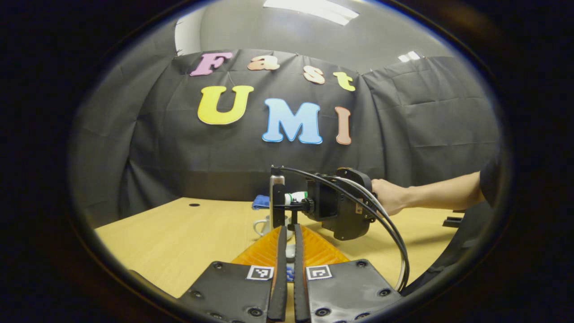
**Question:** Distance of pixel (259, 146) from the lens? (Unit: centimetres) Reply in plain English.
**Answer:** Maybe 79.8cm.

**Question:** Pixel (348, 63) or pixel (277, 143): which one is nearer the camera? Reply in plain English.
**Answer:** Pixel (277, 143), by the look of it.

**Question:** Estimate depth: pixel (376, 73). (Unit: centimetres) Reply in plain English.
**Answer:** Roughly 94.9cm.

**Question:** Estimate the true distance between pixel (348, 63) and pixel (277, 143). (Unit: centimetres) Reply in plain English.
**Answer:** About 145.0cm, straight-line.

